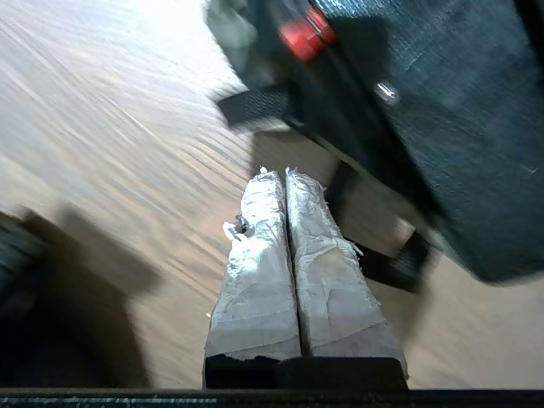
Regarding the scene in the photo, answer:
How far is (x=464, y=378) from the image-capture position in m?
0.467

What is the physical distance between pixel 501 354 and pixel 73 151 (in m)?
0.548

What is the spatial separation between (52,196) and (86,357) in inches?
8.84

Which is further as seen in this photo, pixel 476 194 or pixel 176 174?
pixel 176 174

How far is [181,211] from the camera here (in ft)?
1.316

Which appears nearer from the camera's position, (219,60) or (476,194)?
(476,194)

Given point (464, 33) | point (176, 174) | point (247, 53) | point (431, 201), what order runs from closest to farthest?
point (464, 33), point (431, 201), point (247, 53), point (176, 174)

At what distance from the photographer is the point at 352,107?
20.1 cm

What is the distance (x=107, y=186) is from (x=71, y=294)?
178 mm

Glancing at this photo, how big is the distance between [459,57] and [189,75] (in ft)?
0.789

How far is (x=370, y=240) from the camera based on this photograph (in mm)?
396

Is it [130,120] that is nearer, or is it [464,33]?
[464,33]

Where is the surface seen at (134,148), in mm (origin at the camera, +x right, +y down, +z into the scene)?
(-145, -58, 374)

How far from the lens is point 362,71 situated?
0.183 meters

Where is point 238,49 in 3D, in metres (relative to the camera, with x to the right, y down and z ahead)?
(-0.029, -0.133, 0.311)

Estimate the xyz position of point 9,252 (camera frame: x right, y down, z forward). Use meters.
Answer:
(-0.260, 0.048, 0.342)

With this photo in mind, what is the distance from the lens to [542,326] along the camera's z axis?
42.3 cm

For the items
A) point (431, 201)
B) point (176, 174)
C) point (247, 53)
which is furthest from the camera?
point (176, 174)

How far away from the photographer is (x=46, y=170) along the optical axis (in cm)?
39.4

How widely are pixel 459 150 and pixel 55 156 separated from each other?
15.30 inches

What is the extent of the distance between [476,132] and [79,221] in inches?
16.07

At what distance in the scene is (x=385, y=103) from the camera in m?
0.188

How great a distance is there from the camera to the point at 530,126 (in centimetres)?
18.5
